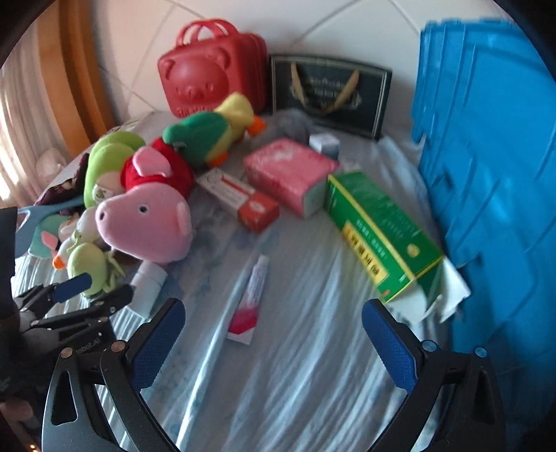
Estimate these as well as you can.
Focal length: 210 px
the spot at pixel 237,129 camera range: 12.6 in
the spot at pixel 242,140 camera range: 15.3 in
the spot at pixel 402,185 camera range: 11.7 in
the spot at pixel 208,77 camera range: 14.7 in
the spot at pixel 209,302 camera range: 8.1 in
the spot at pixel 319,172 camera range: 9.9 in
